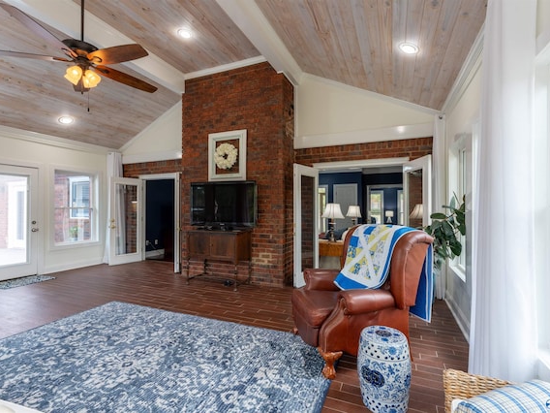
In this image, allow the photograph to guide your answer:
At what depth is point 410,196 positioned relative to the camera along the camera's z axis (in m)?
4.33

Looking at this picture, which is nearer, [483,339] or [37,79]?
[483,339]

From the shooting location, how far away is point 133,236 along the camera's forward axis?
6.66m

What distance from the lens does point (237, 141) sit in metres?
4.81

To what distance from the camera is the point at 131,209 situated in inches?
260

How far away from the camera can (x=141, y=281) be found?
4.88 meters

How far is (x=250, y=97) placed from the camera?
4695 millimetres

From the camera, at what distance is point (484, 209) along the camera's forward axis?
66.4 inches

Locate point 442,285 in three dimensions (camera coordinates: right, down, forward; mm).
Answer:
(2224, 1048, 3884)

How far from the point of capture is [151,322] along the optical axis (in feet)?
10.1

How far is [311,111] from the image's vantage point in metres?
4.90

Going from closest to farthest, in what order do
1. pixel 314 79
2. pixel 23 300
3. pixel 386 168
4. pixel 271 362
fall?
pixel 271 362 → pixel 23 300 → pixel 314 79 → pixel 386 168

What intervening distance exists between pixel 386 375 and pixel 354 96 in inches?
158

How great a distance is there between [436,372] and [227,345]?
5.46ft

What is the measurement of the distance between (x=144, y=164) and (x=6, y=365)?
487cm

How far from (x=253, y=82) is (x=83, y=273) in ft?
15.2

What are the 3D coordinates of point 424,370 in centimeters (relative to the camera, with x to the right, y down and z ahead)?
(113, 124, 221)

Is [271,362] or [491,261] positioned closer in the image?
[491,261]

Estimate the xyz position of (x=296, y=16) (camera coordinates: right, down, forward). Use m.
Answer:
(0.22, -1.92, 2.96)

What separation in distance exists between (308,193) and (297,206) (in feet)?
1.34

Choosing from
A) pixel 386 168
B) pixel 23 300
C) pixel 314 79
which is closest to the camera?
pixel 23 300

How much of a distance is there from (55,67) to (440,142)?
5.39 m
